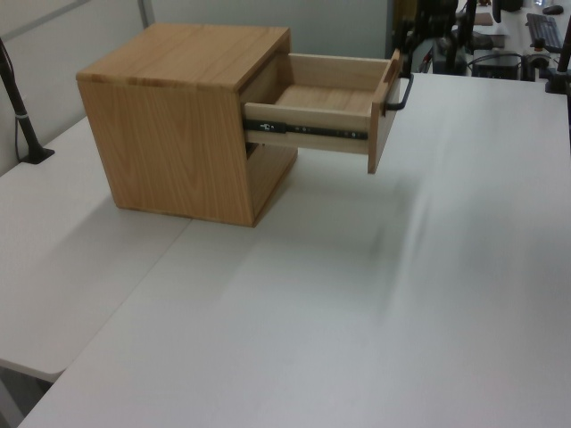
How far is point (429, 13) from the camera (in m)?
0.98
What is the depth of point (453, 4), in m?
0.97
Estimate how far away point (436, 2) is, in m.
0.96
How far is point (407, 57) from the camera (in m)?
1.03
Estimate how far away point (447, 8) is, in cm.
96.7
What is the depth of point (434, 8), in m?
0.97
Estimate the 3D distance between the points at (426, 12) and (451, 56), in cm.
11.1
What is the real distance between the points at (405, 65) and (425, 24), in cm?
8.0
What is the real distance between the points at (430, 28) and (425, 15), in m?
0.02
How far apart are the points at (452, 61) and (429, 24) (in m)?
0.10
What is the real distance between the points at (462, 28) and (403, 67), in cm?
12.9
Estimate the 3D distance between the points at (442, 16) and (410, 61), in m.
0.10
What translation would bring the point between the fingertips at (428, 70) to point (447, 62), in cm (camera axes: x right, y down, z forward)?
3.9, -1.8, 0.8
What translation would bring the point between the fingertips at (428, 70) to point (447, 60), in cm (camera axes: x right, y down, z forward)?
3.8, -2.3, 0.6
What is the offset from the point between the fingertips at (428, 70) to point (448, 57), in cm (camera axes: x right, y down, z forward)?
3.9, -2.7, 0.2
